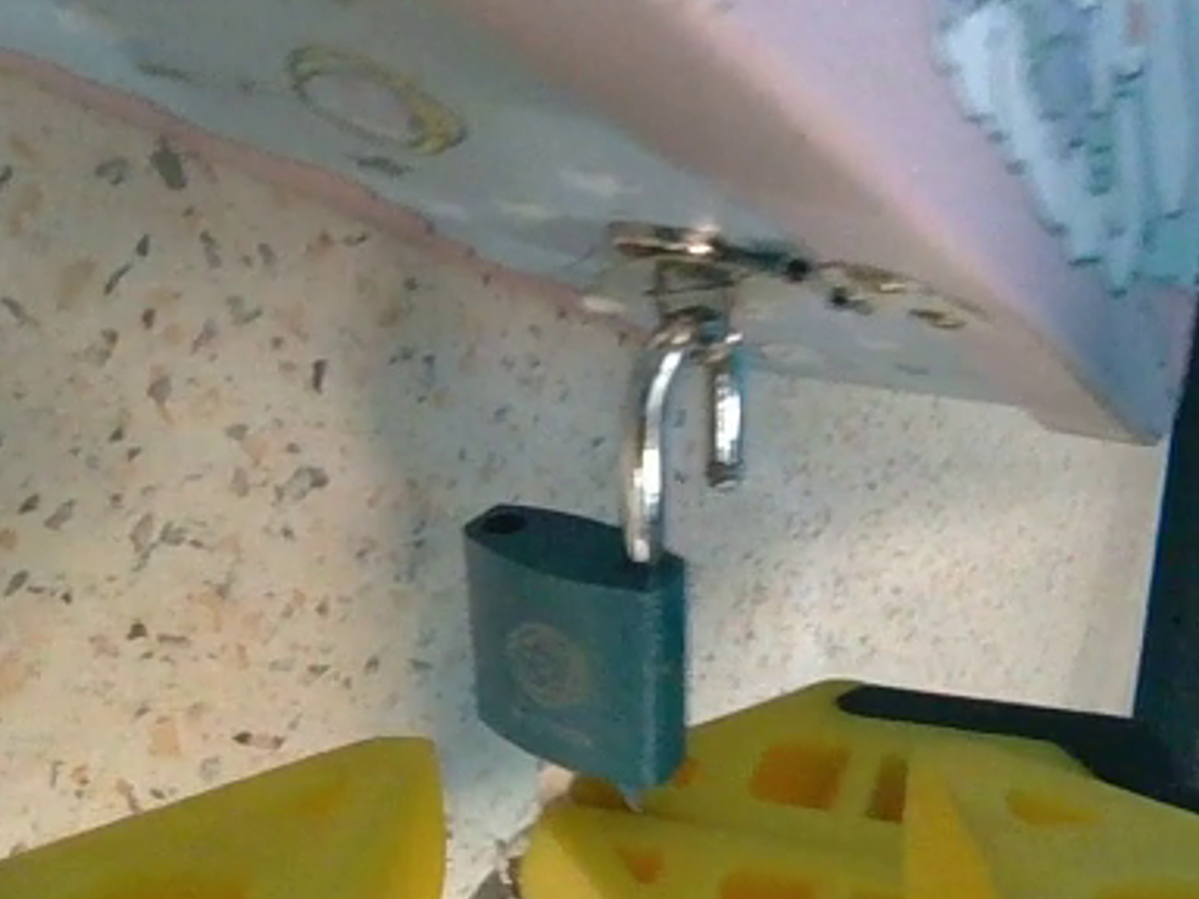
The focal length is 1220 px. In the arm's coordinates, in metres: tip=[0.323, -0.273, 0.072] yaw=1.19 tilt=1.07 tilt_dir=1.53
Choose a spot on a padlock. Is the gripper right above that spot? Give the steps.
Padlock: pixel (576, 600)
Spot straight below the gripper: (172, 641)
Gap right in the picture ≈ 0.018 m
Gap up in the picture ≈ 0.005 m
Picture right, in the arm's axes = (cos(yaw), sin(yaw)) = (cos(1.19), sin(1.19)) = (0.372, 0.928)
Picture up, in the arm's axes = (-sin(yaw), cos(yaw)) = (-0.928, 0.372)
Move = gap right × picture right + gap up × picture up = 0.018 × (0.372, 0.928) + 0.005 × (-0.928, 0.372) = (0.002, 0.019) m
Goal = tip + move = (0.323, -0.273) + (0.002, 0.019) = (0.325, -0.254) m
Length of the move = √(0.002² + 0.019²) = 0.019 m
Lined up (within 0.02 m)? 0.019 < 0.02, so yes
